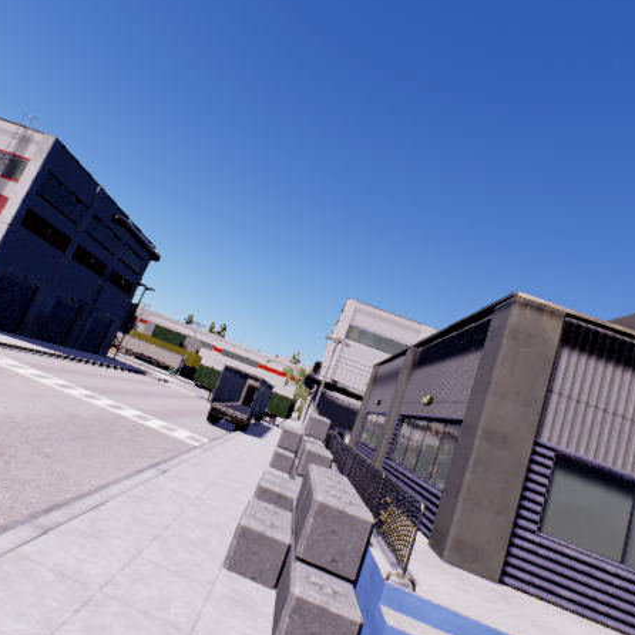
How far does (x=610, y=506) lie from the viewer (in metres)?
8.85

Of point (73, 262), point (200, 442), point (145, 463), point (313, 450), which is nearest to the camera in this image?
point (145, 463)

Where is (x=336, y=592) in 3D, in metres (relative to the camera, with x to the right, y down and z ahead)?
(0.23, 3.73, 6.40)

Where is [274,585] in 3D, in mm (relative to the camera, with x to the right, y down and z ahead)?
(-766, 4502, 7831)

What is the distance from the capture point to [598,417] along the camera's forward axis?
9006mm

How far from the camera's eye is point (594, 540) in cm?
873

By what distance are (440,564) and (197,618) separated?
13.5ft

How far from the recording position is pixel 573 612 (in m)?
8.37

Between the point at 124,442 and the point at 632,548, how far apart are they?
542 inches

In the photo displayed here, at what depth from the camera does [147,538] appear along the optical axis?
7.69 metres

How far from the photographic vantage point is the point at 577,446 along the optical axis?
8.90m

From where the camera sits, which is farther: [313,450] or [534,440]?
[313,450]

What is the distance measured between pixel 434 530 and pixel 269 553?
322 cm

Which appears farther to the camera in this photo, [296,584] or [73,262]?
[73,262]

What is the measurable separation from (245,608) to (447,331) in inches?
352

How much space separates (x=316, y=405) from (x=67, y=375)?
24.7 meters

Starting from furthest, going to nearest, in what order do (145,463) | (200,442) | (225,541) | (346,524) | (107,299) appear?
(107,299)
(200,442)
(145,463)
(225,541)
(346,524)

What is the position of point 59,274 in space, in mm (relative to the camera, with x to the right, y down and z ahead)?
(-23074, -3855, 38612)

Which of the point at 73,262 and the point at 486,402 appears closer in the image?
the point at 486,402

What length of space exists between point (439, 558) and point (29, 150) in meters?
37.6

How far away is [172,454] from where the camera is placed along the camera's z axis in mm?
16301

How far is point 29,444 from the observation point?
35.5ft

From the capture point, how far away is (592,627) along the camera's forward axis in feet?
26.1
